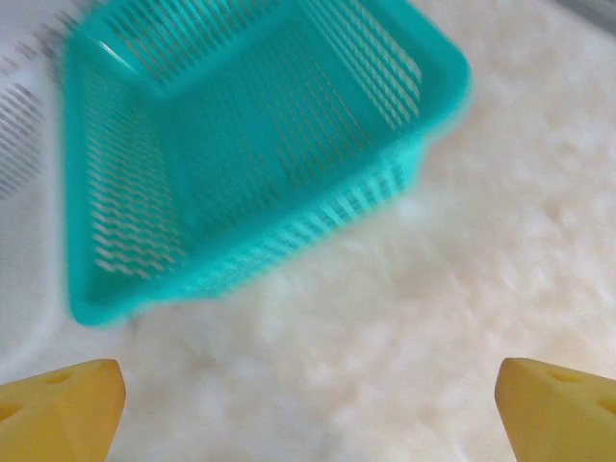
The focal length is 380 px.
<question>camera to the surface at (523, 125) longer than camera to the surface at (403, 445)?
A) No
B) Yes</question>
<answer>B) Yes</answer>
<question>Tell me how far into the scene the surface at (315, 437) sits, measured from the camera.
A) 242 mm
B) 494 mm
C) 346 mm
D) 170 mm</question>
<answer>A) 242 mm</answer>
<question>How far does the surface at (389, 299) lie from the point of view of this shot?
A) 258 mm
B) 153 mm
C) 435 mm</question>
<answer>A) 258 mm</answer>
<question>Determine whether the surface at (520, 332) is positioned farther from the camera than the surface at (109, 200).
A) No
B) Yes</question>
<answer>A) No</answer>
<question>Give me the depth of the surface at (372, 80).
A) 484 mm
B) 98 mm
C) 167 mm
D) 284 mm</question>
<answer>D) 284 mm</answer>
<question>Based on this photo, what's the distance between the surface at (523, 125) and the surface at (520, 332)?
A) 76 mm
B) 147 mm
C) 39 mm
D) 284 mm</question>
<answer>B) 147 mm</answer>
